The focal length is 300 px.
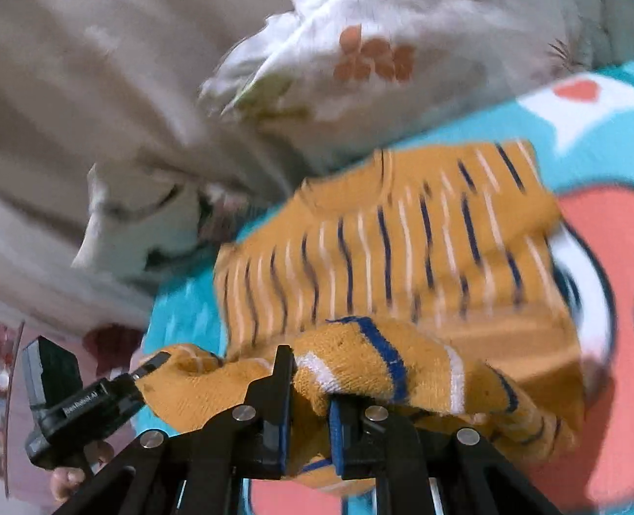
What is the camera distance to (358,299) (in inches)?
10.83

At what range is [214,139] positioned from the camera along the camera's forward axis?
0.413 metres

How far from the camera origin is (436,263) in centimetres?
22.8

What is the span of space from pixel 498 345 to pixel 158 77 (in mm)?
479

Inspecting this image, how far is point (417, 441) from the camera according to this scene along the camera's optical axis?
0.062 metres

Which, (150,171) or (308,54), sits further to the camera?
(150,171)

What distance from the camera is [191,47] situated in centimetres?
27.6

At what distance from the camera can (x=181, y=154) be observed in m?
0.430

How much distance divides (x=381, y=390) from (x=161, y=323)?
671 mm

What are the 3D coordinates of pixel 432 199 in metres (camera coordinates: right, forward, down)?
(0.106, 0.258, -0.054)

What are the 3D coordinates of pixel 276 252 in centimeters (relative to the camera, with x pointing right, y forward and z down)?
(-4.4, 32.7, -0.5)

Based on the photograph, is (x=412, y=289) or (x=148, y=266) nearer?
(x=412, y=289)

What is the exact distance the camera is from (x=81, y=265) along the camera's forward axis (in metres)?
0.507

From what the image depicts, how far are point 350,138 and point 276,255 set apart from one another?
17.5 cm

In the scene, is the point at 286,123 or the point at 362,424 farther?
the point at 286,123

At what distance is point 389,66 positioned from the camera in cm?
25.5

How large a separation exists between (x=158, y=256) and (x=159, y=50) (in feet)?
1.187

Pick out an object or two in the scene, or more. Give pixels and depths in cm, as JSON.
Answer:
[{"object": "white floral quilt", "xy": [388, 37], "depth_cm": 22.6}]
